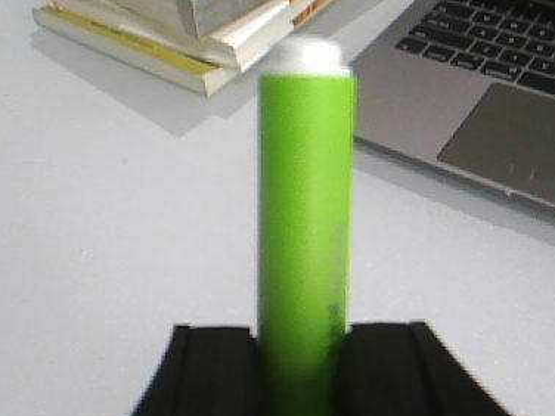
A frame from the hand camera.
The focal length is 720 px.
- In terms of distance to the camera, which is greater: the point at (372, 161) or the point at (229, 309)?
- The point at (372, 161).
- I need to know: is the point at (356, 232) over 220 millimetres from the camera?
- Yep.
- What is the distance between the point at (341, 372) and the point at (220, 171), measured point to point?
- 295 millimetres.
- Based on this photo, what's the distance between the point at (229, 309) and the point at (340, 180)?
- 232 millimetres.
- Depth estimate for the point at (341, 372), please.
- 107 millimetres.
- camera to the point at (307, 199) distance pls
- 103 millimetres.
